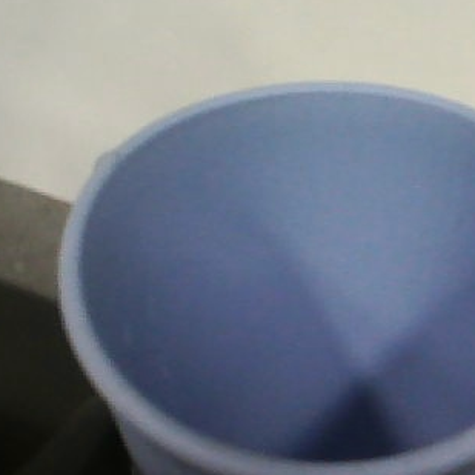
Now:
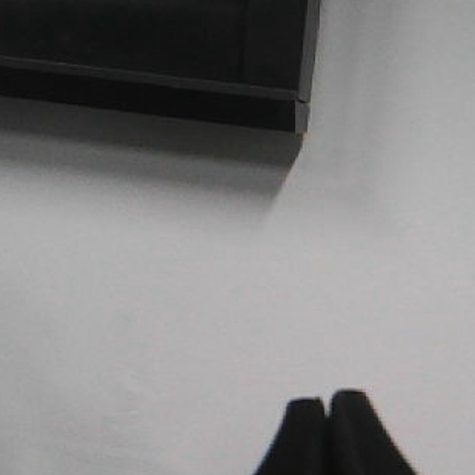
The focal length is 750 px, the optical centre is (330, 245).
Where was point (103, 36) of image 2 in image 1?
out of view
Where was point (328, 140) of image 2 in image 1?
out of view
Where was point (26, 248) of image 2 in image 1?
out of view
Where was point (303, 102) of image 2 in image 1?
out of view
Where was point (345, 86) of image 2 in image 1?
out of view
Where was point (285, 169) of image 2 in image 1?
out of view
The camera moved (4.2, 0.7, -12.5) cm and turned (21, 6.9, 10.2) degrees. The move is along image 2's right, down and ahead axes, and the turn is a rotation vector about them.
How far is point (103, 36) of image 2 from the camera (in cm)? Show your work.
Match in image 1: out of view, so can't triangulate
Estimated depth ≈ 49.6 cm
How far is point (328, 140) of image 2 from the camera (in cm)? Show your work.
Match in image 1: out of view, so can't triangulate
Estimated depth ≈ 54.0 cm
